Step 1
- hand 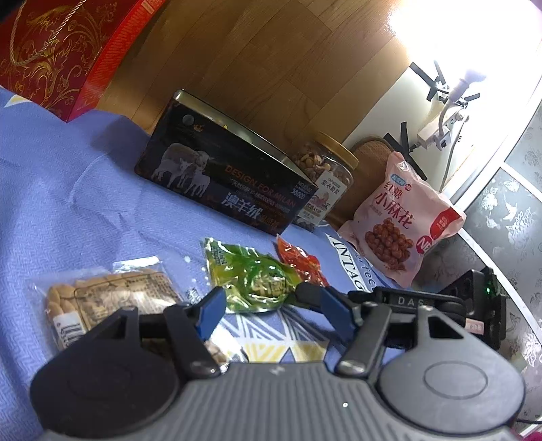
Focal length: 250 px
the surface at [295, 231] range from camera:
0.393 meters
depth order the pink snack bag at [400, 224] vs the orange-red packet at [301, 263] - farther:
The pink snack bag
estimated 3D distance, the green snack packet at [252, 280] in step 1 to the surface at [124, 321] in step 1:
0.127 meters
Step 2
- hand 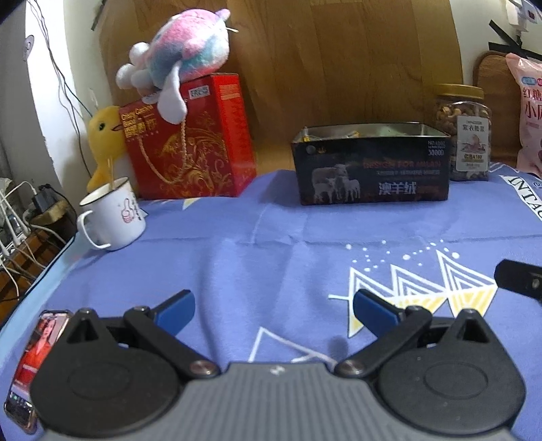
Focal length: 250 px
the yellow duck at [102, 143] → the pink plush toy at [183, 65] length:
0.234 meters
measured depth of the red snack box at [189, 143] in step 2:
0.360 meters
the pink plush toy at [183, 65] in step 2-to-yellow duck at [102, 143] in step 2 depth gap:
0.096 meters
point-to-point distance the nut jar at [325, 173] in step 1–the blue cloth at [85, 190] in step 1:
0.332 meters
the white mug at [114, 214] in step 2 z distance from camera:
0.299 meters
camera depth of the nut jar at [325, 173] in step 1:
0.387 meters
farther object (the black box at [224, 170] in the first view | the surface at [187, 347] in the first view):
The black box at [224, 170] in the first view
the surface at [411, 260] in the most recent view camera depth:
0.197 meters
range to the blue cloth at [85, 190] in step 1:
0.147 meters
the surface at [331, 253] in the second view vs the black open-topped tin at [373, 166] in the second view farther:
The black open-topped tin at [373, 166] in the second view
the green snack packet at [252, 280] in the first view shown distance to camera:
0.200 meters
